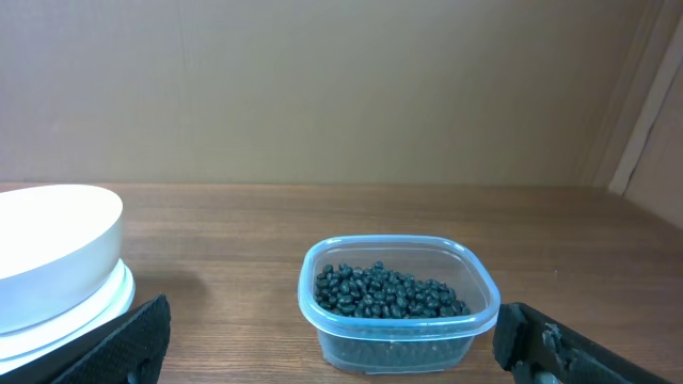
deeper of the spot at (x=195, y=41) and the spot at (x=581, y=366): The spot at (x=195, y=41)
depth order the spot at (x=476, y=124) vs the spot at (x=191, y=226) - farther: The spot at (x=476, y=124)
the spot at (x=211, y=192) z distance from camera: 59.6 centimeters
